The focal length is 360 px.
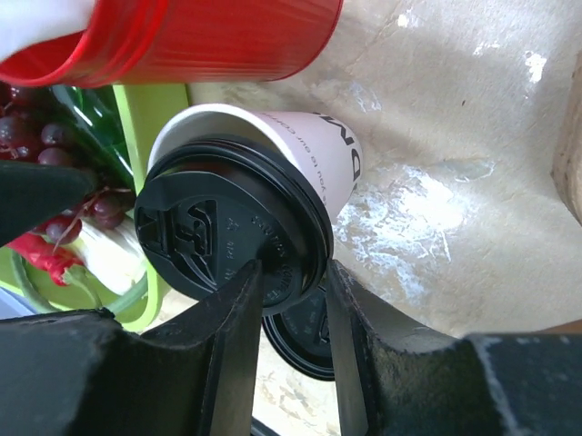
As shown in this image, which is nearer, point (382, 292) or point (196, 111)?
point (196, 111)

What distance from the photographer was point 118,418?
0.037 m

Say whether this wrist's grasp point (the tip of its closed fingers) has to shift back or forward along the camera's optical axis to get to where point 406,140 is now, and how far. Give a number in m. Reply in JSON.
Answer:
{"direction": "forward", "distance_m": 0.067}

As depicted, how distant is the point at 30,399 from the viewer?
0.030 metres

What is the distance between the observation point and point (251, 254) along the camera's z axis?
0.144 meters

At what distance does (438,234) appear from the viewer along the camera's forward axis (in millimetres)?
227

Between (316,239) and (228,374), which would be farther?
(316,239)

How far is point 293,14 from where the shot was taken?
0.547 feet

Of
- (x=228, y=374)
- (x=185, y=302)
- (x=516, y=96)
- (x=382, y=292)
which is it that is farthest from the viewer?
(x=185, y=302)

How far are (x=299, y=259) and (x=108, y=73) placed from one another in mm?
91

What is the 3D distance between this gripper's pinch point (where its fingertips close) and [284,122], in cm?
6.1

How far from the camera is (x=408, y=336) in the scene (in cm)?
7.0

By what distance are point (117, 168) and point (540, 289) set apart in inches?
11.63

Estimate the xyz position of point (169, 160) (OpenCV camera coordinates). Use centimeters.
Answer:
(-5.0, -2.5, 13.8)

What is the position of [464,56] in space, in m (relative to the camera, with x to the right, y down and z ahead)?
(0.088, -0.089, 0.188)

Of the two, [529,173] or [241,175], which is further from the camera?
[529,173]

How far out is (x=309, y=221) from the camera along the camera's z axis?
0.132 m

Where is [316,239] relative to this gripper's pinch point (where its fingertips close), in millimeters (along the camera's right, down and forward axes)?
(8, -12, -14)

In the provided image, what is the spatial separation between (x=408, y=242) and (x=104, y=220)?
233 mm

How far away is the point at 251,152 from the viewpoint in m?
0.130

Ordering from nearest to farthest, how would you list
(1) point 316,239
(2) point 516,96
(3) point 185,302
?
(1) point 316,239 → (2) point 516,96 → (3) point 185,302

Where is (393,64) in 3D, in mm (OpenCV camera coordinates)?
(55, -92, 204)

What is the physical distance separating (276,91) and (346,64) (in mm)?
51

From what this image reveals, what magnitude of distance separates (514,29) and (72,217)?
0.978ft

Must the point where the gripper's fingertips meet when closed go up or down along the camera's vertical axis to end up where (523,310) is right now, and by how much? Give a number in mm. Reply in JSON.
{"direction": "down", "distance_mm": 36}

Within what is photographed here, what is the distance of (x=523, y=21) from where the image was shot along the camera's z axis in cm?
17.2

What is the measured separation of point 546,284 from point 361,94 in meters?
0.158
